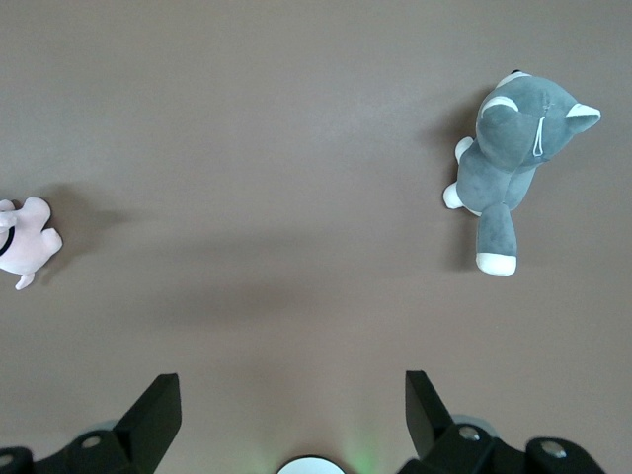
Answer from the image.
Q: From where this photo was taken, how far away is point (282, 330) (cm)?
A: It's roughly 65.9 cm from the lens.
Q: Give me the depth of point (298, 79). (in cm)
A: Estimated at 58.6 cm.
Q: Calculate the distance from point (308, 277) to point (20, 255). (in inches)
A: Roughly 17.4 in.
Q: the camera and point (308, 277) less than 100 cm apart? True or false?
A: True.
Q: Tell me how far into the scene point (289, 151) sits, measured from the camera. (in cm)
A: Roughly 60.6 cm.
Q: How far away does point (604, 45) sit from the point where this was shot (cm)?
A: 57.0 cm from the camera.
